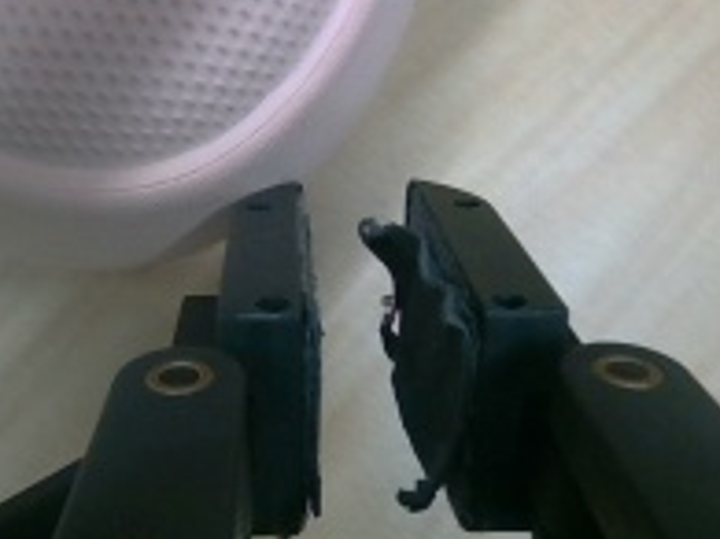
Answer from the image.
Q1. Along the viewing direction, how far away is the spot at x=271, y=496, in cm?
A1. Roughly 8.4 centimeters

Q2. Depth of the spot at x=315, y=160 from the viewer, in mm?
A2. Roughly 122 millimeters

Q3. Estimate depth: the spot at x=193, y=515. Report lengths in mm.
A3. Roughly 60 millimeters

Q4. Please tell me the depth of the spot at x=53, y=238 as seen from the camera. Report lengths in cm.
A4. Roughly 12.0 centimeters

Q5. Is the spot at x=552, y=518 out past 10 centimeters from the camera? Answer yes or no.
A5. No

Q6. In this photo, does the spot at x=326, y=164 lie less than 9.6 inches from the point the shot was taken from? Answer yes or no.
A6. Yes

